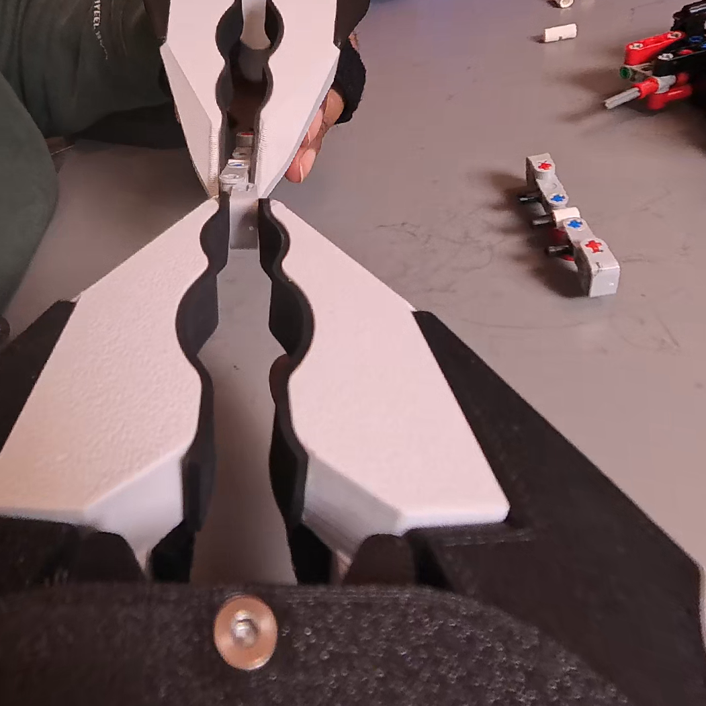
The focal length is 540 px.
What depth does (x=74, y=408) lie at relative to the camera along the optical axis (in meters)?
0.072

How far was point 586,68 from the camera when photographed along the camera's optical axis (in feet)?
0.985

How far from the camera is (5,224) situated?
284 millimetres

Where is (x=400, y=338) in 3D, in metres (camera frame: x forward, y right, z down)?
(0.092, 0.007, -0.004)

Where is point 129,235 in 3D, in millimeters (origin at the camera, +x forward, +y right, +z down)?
(288, -130, -70)

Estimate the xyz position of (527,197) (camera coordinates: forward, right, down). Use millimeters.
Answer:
(231, 69, -67)

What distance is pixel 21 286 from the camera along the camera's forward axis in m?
0.280

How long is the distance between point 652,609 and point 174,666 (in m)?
0.048

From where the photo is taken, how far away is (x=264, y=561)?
175 mm

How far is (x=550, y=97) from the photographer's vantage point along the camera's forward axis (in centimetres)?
29.0

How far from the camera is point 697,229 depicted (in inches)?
8.78

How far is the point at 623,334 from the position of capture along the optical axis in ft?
0.663

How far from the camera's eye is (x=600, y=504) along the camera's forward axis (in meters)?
0.076
